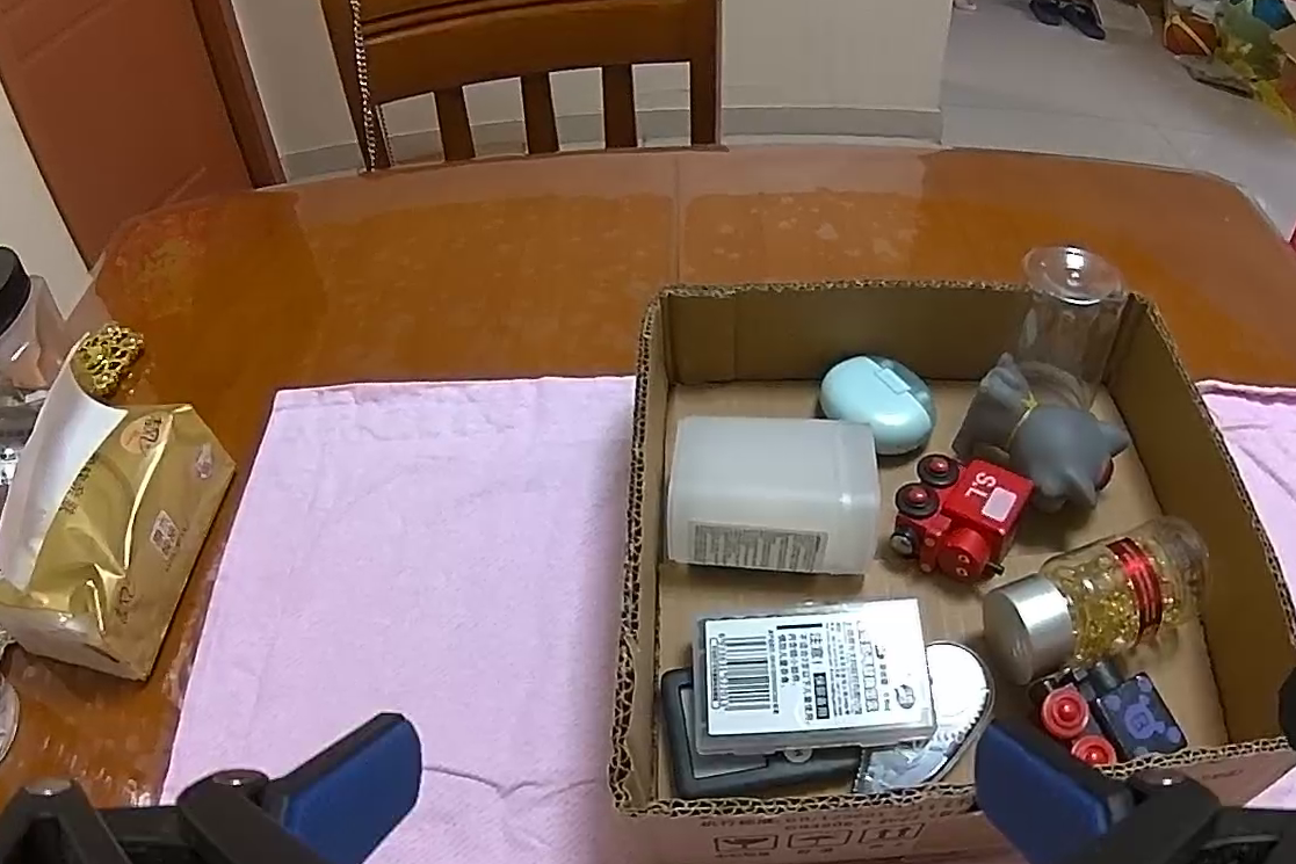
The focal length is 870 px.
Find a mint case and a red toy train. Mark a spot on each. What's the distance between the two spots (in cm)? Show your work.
Mint case: pixel (877, 404), depth ≈ 39.1 cm
Red toy train: pixel (964, 517), depth ≈ 33.9 cm
Offset in the image plane ≈ 5.8 cm
Depth offset = 39.1 − 33.9 = 5.2 cm
Distance = √(offset in the image plane² + depth offset²) = √(5.8² + 5.2²) = 7.8 cm
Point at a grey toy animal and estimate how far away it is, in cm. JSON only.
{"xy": [1051, 436], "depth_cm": 35.2}
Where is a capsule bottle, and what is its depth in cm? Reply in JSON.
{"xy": [1103, 593], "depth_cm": 29.7}
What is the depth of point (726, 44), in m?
1.884
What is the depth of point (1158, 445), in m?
0.376
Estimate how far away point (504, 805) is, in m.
0.316
